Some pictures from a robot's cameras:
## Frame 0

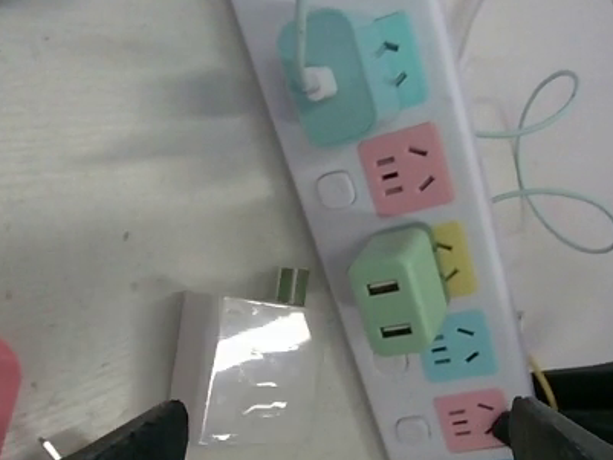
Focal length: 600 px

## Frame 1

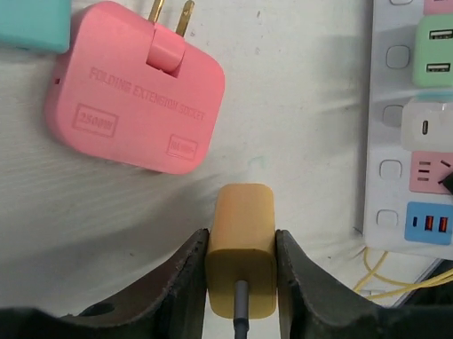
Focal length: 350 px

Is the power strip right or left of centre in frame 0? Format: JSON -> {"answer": "right"}
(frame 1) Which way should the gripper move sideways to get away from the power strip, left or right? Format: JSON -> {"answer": "left"}
